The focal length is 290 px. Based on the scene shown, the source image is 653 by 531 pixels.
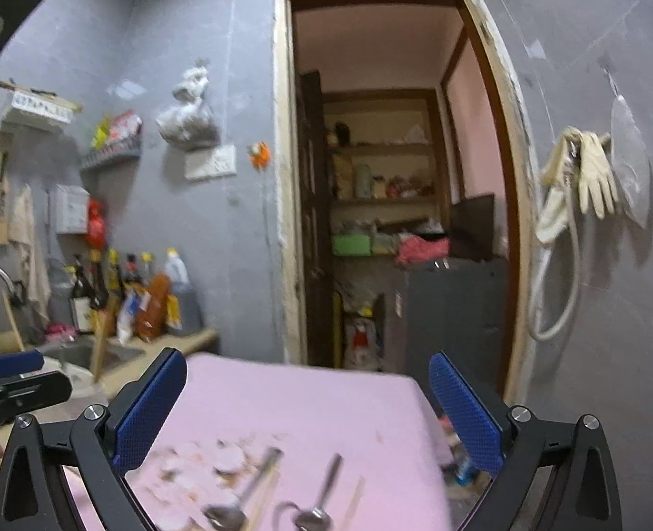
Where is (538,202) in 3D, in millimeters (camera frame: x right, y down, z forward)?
(622, -180, 675)

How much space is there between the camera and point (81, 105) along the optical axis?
61.0cm

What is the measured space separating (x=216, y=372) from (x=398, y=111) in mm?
2162

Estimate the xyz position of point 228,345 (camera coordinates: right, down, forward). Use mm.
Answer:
(-297, 243, 835)

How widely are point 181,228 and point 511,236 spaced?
104.1 cm

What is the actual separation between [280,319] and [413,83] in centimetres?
197.0

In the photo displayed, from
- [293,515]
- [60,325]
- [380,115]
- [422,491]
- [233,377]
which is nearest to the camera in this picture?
[293,515]

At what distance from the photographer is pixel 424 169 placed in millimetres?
2007

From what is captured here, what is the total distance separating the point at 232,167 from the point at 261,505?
79.9 cm

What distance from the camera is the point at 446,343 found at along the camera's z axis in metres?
1.11

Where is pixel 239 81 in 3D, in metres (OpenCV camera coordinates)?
(-0.262, -0.582, 0.761)

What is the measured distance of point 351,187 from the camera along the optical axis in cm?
204.2

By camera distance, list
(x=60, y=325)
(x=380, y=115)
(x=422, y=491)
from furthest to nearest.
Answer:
(x=380, y=115), (x=60, y=325), (x=422, y=491)

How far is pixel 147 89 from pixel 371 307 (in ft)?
6.02

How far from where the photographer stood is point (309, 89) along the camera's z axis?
1.45 meters

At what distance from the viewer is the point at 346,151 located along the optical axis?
6.584 feet

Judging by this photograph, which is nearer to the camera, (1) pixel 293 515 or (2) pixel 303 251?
(1) pixel 293 515

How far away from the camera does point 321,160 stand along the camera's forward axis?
1.56m

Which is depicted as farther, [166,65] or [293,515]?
[166,65]

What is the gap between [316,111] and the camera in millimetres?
1506

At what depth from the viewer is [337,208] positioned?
206.1cm

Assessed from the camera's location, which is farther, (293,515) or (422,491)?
(422,491)

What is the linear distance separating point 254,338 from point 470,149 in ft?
4.99
